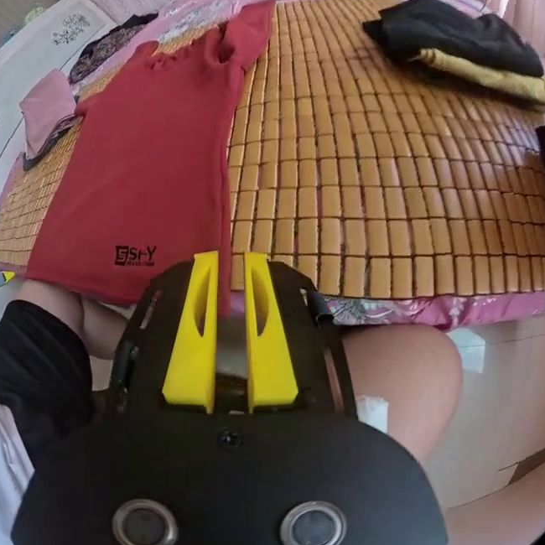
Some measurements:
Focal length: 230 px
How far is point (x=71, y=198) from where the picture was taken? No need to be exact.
~31 cm
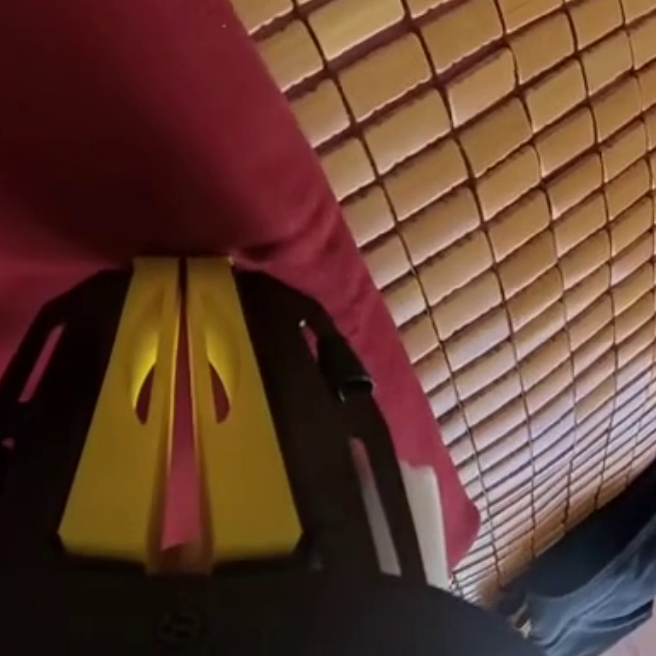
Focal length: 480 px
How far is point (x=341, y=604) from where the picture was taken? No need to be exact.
~5 cm
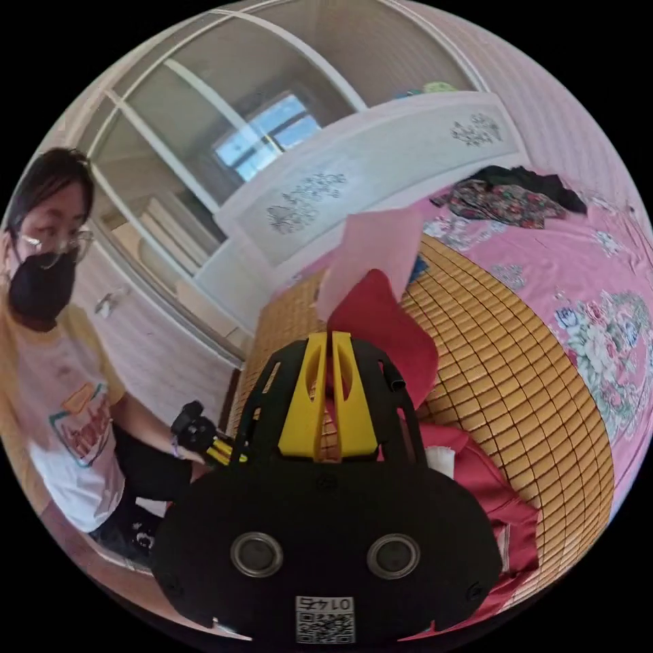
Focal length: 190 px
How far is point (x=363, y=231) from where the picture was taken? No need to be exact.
~41 cm
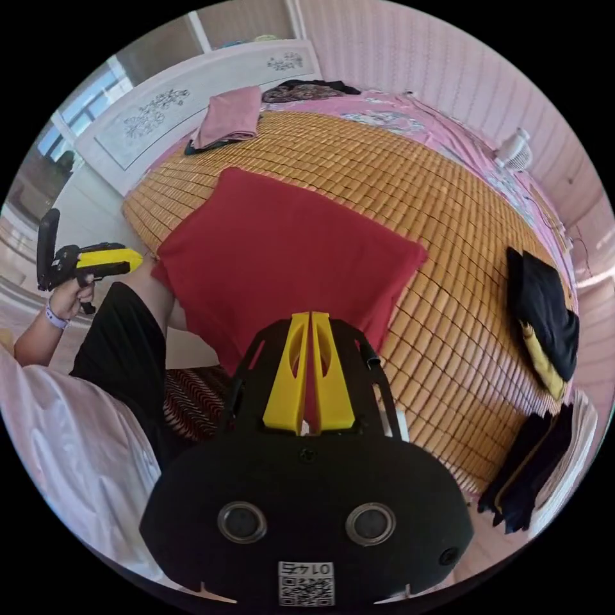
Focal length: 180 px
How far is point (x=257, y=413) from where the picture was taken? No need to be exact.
~6 cm
